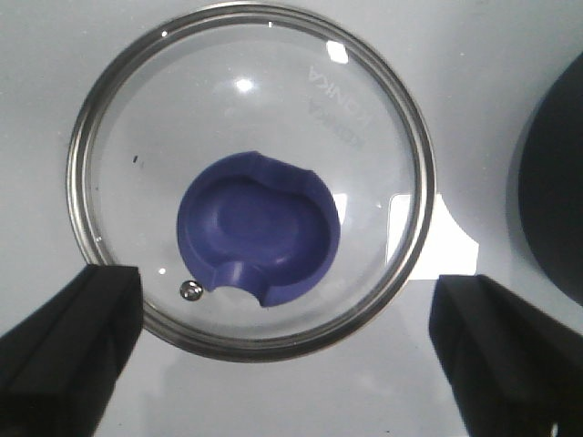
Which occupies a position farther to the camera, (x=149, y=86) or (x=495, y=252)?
(x=495, y=252)

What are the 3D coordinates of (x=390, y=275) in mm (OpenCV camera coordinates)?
(51, 39, 231)

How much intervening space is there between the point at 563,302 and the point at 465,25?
156 mm

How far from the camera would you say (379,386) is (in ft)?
0.818

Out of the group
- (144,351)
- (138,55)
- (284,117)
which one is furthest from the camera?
(144,351)

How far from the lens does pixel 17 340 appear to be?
79 mm

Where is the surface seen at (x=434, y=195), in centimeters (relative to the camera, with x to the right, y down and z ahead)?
(6.9, -0.2, 22.0)

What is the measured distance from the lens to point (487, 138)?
221 mm

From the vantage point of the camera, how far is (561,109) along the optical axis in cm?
20.3

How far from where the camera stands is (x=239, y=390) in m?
0.242

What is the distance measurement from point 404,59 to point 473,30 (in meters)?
0.033

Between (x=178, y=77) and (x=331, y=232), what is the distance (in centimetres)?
10.1

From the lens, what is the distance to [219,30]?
7.83 inches

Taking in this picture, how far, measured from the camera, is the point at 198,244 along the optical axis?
0.529 ft

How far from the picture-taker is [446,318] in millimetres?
100

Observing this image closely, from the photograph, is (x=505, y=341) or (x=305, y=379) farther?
(x=305, y=379)

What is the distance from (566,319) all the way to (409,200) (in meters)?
0.113

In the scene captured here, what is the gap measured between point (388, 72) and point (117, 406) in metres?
0.217

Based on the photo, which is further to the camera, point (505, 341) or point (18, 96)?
point (18, 96)

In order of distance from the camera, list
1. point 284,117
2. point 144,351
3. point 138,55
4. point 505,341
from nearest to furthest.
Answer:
point 505,341
point 138,55
point 284,117
point 144,351

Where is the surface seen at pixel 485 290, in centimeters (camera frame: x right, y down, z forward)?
(4.2, 2.0, 9.9)

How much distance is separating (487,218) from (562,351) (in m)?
0.165

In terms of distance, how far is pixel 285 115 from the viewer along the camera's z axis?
210 millimetres
